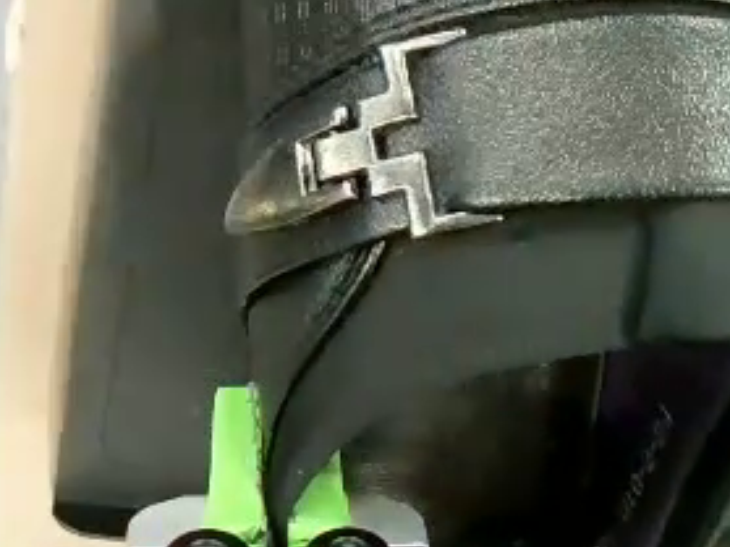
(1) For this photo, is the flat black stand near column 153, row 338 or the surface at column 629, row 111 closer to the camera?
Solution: surface at column 629, row 111
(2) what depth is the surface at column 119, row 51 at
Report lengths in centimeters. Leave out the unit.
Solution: 17.6
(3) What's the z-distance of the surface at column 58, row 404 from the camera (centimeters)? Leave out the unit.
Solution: 21.2
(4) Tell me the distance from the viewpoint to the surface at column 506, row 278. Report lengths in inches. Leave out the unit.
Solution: 4.0
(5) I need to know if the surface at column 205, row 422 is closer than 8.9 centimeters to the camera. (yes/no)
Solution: no
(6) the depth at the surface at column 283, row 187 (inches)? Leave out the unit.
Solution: 4.3
